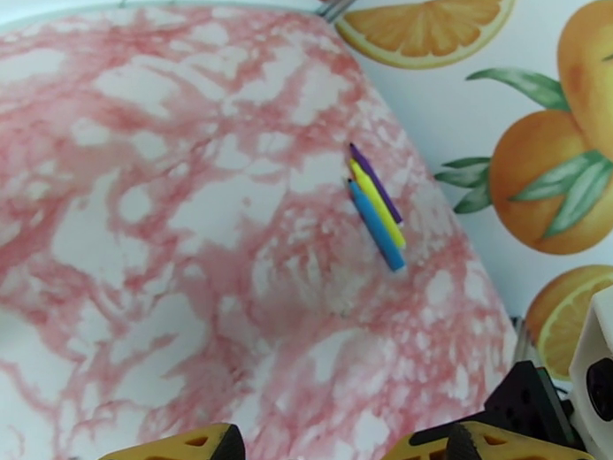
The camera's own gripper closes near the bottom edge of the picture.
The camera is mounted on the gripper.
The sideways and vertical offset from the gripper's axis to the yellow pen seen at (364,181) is 2.2 centimeters right and 3.5 centimeters down.
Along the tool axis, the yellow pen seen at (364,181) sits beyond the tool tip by 36.9 centimeters.
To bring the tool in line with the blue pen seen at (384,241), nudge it right.
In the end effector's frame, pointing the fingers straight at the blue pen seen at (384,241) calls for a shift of 4.3 centimeters right and 9.3 centimeters down.
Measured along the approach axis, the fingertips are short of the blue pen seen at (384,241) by 32.7 centimeters.
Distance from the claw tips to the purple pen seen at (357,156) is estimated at 39.8 centimeters.
